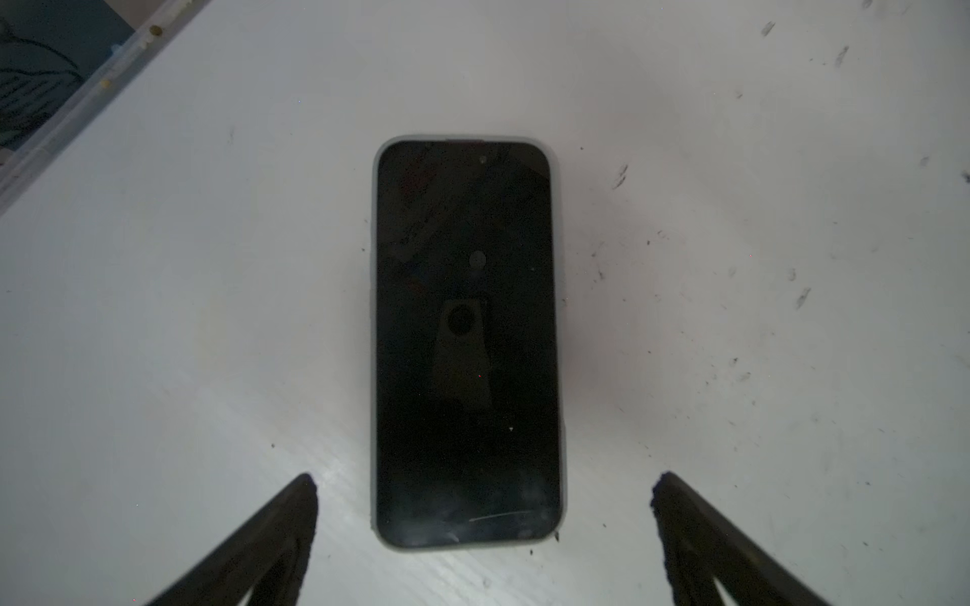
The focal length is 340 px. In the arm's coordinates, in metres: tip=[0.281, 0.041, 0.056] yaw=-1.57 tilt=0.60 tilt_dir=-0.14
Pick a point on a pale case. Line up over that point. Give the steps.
Pale case: at (468, 344)
Where the gripper would land: (469, 448)
Gap right in the picture ≈ -0.001 m
Gap up in the picture ≈ 0.038 m
Picture right, in the arm's axes = (cos(yaw), sin(yaw)) = (cos(-1.57), sin(-1.57)) = (0.001, -1.000)
Picture up, in the arm's axes = (-sin(yaw), cos(yaw)) = (1.000, 0.001)
Move = gap right * picture right + gap up * picture up = -0.001 * (0.001, -1.000) + 0.038 * (1.000, 0.001) = (0.038, 0.001) m
New position = tip + move = (0.281, 0.041) + (0.038, 0.001) = (0.319, 0.042) m
Distance to move = sqrt(0.038^2 + 0.001^2) = 0.038 m
Lined up to begin with (within 0.02 m)? 0.038 >= 0.02, so no
